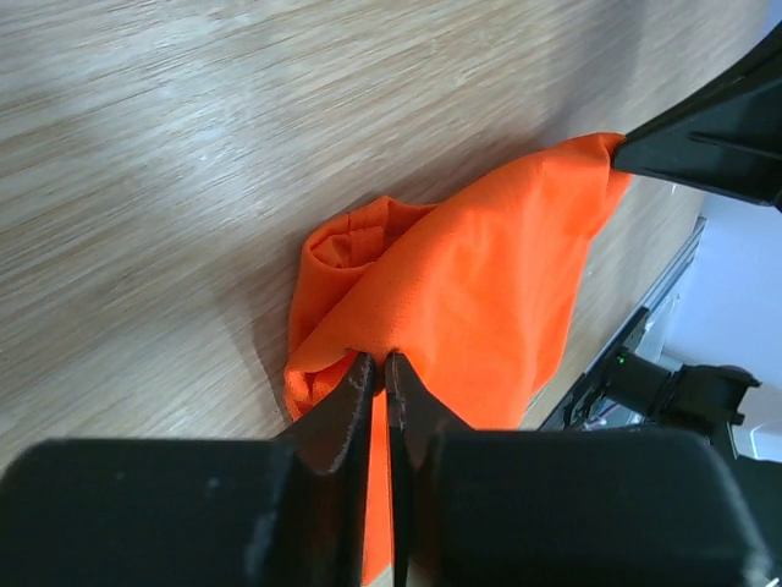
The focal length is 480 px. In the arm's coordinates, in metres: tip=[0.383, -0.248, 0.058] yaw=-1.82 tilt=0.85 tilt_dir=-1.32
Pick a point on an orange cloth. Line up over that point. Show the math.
Orange cloth: pixel (462, 284)
Going straight down, the gripper lands at: (315, 316)
Error right in the image ≈ 0.059 m
Error up in the image ≈ -0.001 m
Image right, in the arm's axes = (cos(yaw), sin(yaw)) = (cos(-1.82), sin(-1.82)) = (-0.247, -0.969)
Image up, in the arm's axes = (-sin(yaw), cos(yaw)) = (0.969, -0.247)
Move = error right · image right + error up · image up = 0.059 · (-0.247, -0.969) + (-0.001) · (0.969, -0.247) = (-0.016, -0.057) m
Goal = tip + move = (0.383, -0.248) + (-0.016, -0.057) = (0.367, -0.305) m
Distance to move = √((-0.016)² + (-0.057)²) = 0.059 m
Lined up before moving (within 0.02 m)? 0.059 ≥ 0.02, so no
